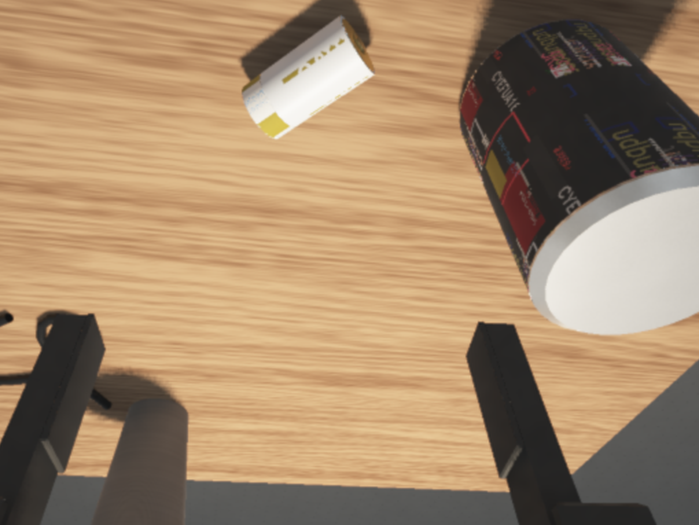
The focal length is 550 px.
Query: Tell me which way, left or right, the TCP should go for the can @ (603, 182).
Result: Right.
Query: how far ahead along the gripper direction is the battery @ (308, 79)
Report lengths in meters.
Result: Approximately 0.116 meters.
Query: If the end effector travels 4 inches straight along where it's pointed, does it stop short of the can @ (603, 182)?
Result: No.
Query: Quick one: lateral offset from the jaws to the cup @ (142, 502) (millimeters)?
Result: Left: 102 millimeters.
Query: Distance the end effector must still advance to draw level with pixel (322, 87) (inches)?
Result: Approximately 4.5 inches.
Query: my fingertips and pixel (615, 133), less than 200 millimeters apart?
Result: Yes.
